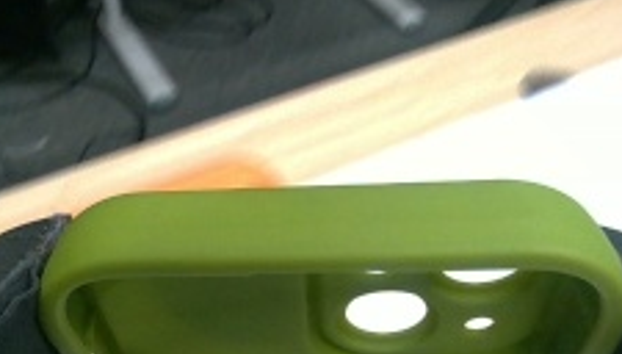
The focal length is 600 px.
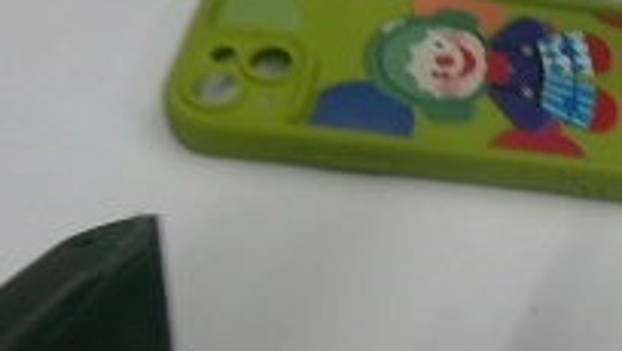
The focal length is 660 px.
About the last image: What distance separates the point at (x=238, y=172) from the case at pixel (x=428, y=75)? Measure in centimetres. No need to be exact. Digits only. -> 6
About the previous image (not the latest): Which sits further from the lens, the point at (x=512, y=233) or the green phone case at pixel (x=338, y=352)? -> green phone case at pixel (x=338, y=352)
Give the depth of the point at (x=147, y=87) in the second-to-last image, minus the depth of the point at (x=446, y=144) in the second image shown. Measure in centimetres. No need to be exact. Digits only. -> 128
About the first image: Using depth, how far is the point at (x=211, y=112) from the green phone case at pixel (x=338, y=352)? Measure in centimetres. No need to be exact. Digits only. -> 141
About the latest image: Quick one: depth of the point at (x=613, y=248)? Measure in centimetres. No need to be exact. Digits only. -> 17
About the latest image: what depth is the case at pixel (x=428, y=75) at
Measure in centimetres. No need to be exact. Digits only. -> 20
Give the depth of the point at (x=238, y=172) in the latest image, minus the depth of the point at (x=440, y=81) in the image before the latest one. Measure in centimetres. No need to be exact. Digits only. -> -28
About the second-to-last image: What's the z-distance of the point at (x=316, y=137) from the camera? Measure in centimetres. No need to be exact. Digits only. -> 42
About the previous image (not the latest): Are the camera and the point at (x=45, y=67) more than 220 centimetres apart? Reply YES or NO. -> NO.
